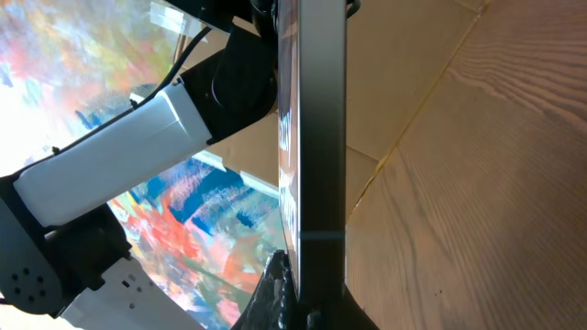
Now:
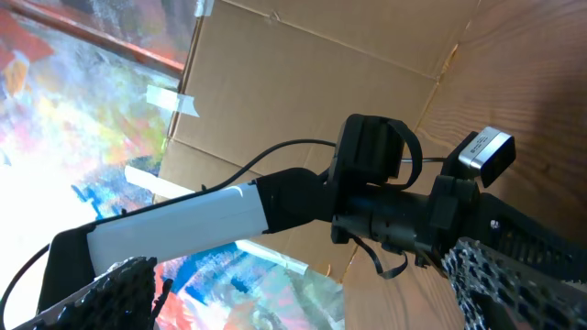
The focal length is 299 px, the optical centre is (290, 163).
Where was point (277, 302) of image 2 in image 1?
[280, 238]
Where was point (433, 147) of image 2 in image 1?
[464, 88]
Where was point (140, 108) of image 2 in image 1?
[144, 29]
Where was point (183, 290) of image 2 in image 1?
[190, 220]
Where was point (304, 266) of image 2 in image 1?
hidden
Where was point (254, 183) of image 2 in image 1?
moved
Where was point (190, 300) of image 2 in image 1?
[196, 230]
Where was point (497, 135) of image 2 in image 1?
moved
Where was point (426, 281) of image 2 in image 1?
[440, 226]
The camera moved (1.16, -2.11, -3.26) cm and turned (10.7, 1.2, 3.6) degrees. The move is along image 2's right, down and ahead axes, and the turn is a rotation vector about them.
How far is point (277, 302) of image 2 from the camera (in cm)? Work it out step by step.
Same point in image 1: (280, 238)
Lens distortion: small
Corrected for the turn = (280, 238) rotated by (-10.7, -1.2, -3.6) degrees = (280, 302)
Shift in x = 280 - 277 = 3 px, too small to triangulate
Depth: about 92.0 cm
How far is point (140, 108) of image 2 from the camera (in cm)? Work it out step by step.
Same point in image 1: (144, 29)
Lens distortion: small
Corrected for the turn = (144, 29) rotated by (-10.7, -1.2, -3.6) degrees = (139, 99)
Shift in y = 99 - 108 = -9 px, too small to triangulate
Depth: about 88.0 cm
